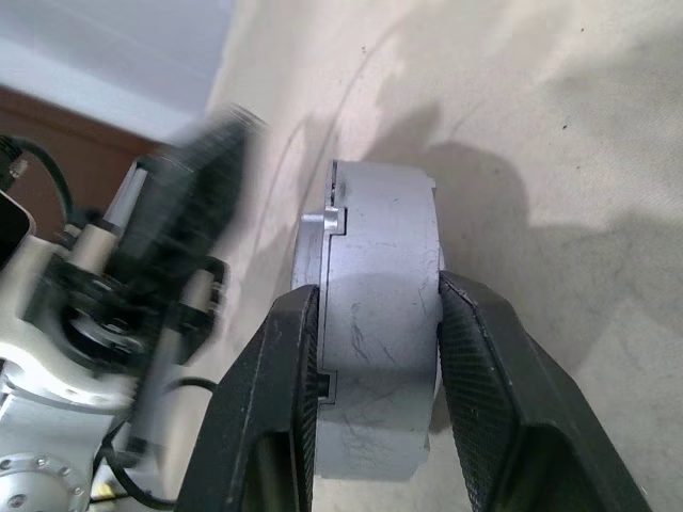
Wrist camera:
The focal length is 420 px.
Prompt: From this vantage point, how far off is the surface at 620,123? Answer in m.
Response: About 0.107 m

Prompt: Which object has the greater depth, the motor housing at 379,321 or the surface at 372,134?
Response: The surface at 372,134

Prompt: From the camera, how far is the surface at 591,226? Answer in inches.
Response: About 4.2 in

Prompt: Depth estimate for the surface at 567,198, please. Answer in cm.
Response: About 11.5 cm

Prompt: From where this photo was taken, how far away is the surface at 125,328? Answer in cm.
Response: About 15.2 cm

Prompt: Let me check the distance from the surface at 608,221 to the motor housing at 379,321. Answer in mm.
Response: About 65 mm

